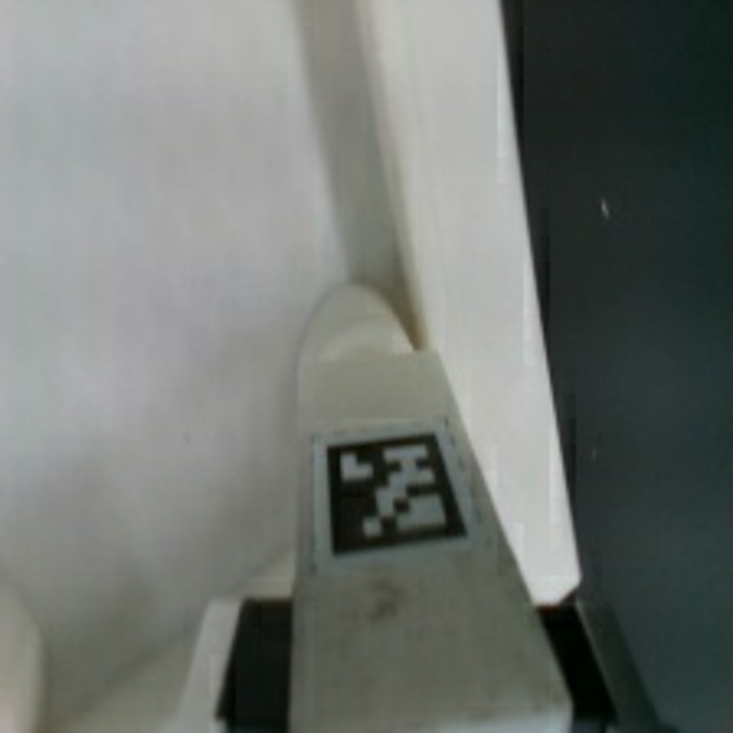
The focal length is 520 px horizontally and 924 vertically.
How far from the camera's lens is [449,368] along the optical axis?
0.407 ft

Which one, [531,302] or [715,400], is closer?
[531,302]

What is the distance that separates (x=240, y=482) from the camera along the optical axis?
0.147 meters

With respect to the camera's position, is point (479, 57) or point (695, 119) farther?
point (695, 119)

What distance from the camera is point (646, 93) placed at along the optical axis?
15.0 centimetres

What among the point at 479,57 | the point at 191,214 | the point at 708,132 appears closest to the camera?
the point at 479,57

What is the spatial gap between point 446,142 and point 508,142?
1.4 cm

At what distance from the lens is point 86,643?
0.148 metres

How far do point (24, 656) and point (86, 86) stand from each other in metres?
0.089

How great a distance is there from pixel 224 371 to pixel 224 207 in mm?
25

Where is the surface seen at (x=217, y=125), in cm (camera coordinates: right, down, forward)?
(-4.0, -3.4, 13.3)

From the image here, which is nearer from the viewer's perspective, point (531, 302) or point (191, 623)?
point (531, 302)

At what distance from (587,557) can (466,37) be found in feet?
0.359

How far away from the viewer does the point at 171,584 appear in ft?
0.488

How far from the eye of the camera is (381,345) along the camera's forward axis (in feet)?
0.391

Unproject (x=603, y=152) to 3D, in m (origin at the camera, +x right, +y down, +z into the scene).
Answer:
(0.068, -0.034, 0.151)

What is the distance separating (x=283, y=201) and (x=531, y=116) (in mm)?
71

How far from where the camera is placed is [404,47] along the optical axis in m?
0.111

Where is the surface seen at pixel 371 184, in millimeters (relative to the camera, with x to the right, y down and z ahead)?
(0, -27, 140)

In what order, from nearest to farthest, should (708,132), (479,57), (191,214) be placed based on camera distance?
1. (479,57)
2. (191,214)
3. (708,132)

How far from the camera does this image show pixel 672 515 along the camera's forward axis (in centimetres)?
17.4

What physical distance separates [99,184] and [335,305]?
0.202 feet

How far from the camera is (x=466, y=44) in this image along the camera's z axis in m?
0.112
